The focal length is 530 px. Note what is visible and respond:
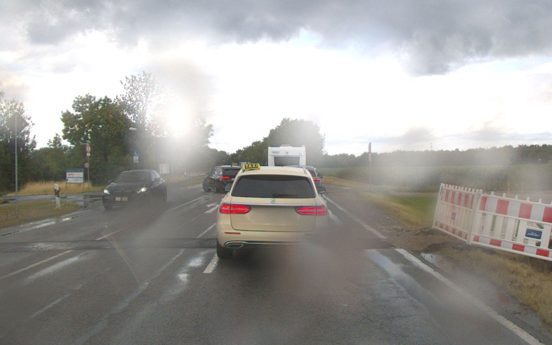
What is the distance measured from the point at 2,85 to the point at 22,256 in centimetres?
1653

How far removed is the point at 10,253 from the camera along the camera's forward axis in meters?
9.92

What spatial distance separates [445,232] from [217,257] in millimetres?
5514

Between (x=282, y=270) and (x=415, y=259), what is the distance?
239 cm

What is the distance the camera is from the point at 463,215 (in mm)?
10279

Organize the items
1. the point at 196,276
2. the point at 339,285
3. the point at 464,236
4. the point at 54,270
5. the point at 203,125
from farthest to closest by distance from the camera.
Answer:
the point at 203,125 > the point at 464,236 > the point at 54,270 > the point at 196,276 > the point at 339,285

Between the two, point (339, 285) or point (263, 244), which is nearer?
point (339, 285)

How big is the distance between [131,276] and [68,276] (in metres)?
0.96

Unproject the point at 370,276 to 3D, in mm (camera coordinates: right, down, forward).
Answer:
(1294, 1361, 7260)

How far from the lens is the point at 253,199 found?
306 inches

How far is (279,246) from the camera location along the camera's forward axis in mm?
7635

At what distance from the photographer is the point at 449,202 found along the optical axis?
1129 cm

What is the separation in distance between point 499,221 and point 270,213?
6.71 metres

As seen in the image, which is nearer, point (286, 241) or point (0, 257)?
point (286, 241)

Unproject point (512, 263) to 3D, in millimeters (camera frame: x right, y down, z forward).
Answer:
(3850, 1409, 8574)

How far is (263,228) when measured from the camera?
7.71m

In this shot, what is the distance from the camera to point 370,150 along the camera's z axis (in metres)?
32.3

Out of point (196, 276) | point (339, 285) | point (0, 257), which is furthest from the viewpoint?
point (0, 257)

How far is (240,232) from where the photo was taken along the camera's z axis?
7698 millimetres

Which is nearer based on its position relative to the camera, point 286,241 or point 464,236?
point 286,241

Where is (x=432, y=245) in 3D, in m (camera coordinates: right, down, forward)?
(3.09, 1.36, 10.39)

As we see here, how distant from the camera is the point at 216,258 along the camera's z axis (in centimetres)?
801

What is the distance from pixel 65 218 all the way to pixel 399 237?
11.2 metres
